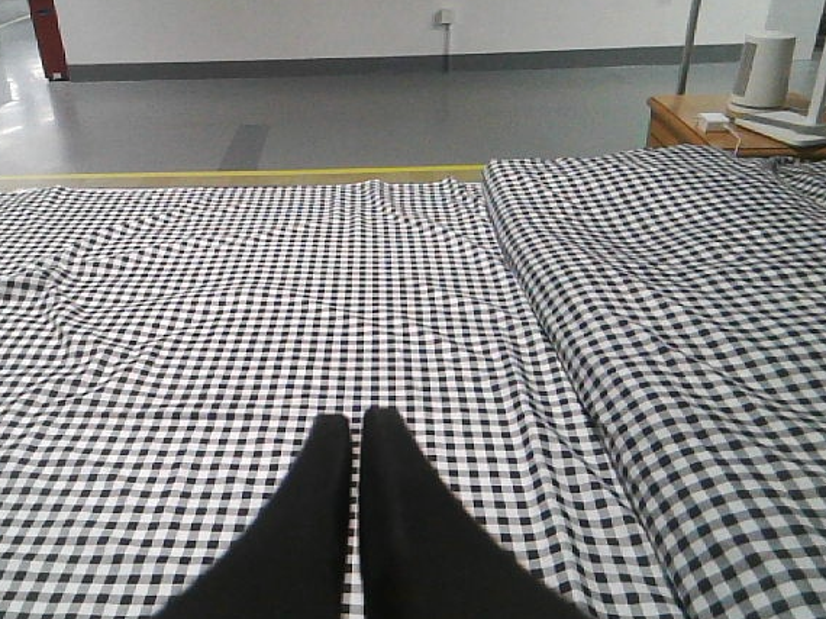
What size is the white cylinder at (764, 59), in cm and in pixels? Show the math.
Actual size ≈ 18.1 cm
Opposite edges: (756, 107), (769, 31)
Apparent size = √((769 − 756)² + (107 − 31)²) = 77 px
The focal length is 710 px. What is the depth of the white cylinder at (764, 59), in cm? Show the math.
Depth = focal length × actual size ÷ apparent size = 710 × 18.1 ÷ 77 = 166.9 cm
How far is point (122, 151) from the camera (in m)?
3.428
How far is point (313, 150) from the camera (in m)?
3.362
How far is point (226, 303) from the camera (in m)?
1.063
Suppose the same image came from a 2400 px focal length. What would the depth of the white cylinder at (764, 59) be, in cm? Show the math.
Depth = focal length × actual size ÷ apparent size = 2400 × 18.1 ÷ 77 = 564.2 cm
